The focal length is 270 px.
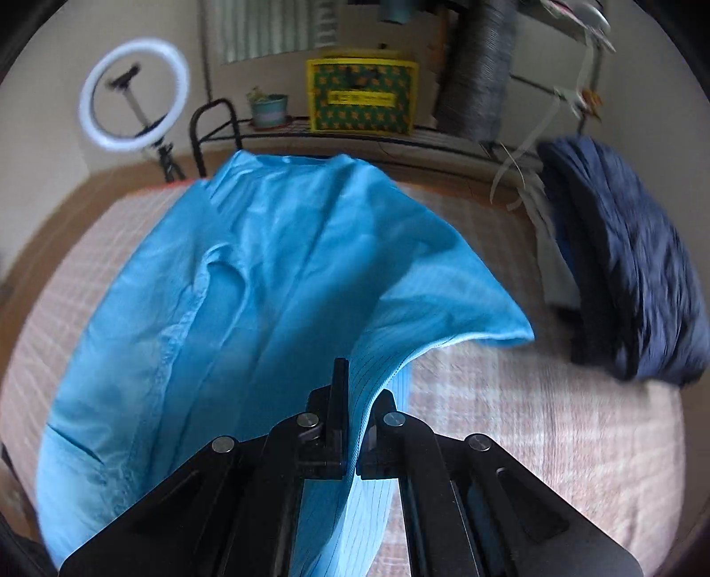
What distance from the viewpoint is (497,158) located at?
76.2 centimetres

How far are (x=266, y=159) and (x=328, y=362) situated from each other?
0.38 meters

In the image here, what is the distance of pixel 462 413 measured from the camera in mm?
179

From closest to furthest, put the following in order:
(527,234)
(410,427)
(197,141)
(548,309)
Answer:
1. (410,427)
2. (548,309)
3. (527,234)
4. (197,141)

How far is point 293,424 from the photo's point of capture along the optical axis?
7.1cm

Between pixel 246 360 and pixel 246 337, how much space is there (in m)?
0.02

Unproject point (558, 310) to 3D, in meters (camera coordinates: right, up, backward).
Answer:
(0.233, -0.017, -0.239)

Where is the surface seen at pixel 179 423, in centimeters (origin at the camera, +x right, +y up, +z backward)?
(-13.3, -10.0, -16.6)

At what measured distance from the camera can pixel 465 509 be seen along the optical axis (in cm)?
4.6

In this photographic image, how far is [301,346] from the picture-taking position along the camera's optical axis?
0.21m

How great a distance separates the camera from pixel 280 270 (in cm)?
26.4

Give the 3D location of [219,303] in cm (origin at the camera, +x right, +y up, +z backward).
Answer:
(-12.3, -0.7, -23.7)

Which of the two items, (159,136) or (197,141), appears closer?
(159,136)

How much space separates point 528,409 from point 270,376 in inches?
8.35

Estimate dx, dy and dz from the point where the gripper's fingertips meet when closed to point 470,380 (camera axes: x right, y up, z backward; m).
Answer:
(0.095, -0.031, -0.067)

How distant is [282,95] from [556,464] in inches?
46.69

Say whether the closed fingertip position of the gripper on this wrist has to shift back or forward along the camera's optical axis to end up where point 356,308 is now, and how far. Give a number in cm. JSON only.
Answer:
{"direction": "forward", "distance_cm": 10.5}

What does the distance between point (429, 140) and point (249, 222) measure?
0.75m

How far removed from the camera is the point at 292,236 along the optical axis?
0.30 meters

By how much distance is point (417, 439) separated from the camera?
0.216 feet

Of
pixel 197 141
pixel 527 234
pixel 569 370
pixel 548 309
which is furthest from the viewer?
pixel 197 141

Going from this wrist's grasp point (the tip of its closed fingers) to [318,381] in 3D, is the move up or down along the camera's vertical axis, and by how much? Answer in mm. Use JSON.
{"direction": "down", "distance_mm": 27}

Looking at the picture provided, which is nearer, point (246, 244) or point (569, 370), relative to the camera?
point (569, 370)

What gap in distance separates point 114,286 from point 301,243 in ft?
0.77

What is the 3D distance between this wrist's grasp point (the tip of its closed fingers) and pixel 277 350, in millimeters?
100

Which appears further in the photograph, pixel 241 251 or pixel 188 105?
pixel 188 105

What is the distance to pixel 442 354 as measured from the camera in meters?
0.21
